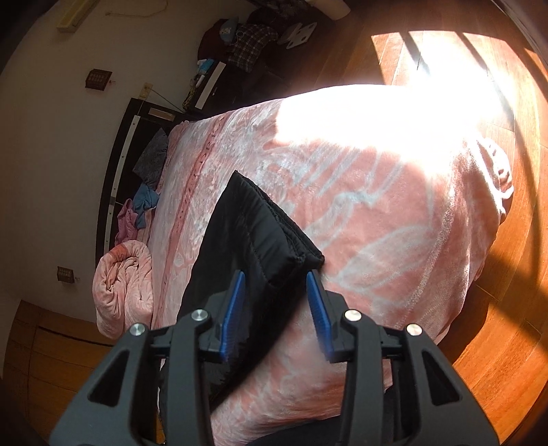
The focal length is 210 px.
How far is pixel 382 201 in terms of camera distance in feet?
0.433

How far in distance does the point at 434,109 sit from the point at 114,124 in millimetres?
2199

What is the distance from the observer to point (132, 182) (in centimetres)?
161.5

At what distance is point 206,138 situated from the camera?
62.4 cm

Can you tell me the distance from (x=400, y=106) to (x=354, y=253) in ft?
0.437

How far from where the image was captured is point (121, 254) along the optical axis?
99.6cm

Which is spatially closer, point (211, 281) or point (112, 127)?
point (211, 281)

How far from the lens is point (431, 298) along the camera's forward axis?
14.5 centimetres

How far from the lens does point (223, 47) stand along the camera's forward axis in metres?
1.271

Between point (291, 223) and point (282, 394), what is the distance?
6.59 inches

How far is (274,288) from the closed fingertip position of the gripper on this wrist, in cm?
1.9

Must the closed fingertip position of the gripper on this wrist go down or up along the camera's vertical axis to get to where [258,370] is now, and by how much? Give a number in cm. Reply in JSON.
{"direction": "down", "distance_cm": 11.2}

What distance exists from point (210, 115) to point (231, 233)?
5.278 ft

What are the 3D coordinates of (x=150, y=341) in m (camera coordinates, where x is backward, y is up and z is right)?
(-0.062, -0.046, -0.049)

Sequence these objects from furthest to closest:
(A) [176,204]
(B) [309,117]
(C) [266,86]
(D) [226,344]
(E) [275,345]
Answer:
(C) [266,86] → (A) [176,204] → (B) [309,117] → (E) [275,345] → (D) [226,344]

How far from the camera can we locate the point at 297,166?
21.5 centimetres

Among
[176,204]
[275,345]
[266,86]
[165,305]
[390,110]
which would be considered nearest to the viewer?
[390,110]

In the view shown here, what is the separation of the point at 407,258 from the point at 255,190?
0.511 ft

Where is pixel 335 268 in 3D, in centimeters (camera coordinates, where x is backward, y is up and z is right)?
(-14.7, -3.2, 4.4)

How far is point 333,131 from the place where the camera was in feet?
0.614

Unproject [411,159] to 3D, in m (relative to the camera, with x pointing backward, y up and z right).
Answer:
(-0.122, 0.047, 0.098)

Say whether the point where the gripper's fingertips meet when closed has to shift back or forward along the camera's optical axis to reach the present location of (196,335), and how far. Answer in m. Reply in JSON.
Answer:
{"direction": "back", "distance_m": 0.063}

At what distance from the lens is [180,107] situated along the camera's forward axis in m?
1.610

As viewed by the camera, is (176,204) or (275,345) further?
(176,204)

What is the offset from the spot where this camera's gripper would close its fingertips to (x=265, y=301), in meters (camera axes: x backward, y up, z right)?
(-0.020, -0.020, -0.008)

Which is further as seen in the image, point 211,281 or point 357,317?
point 211,281

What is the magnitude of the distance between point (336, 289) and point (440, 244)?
88mm
